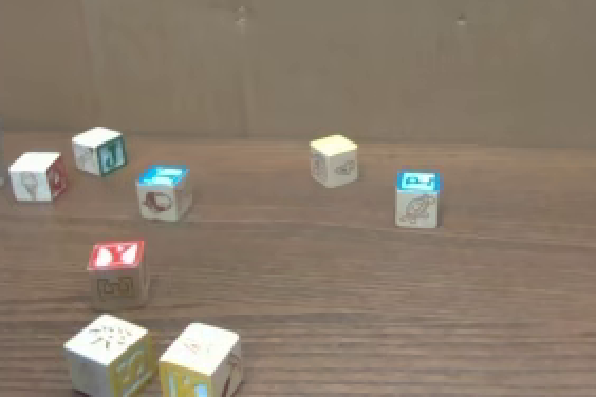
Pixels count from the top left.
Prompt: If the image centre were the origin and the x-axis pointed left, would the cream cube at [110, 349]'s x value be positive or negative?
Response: positive

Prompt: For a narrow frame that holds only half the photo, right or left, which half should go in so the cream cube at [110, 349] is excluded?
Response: right

